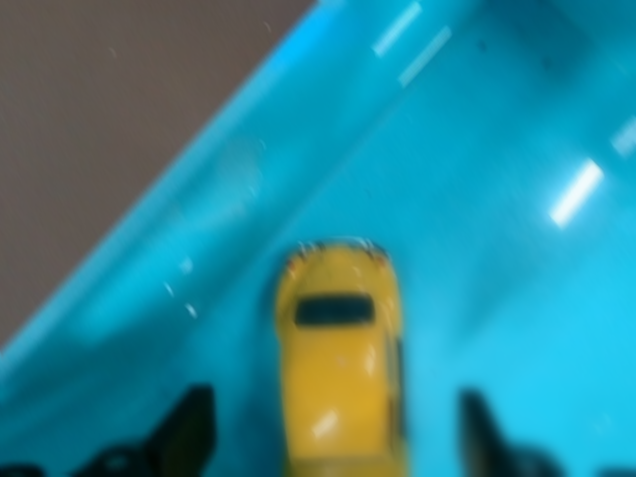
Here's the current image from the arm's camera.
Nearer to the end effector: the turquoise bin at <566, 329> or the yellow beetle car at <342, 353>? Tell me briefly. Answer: Nearer: the yellow beetle car
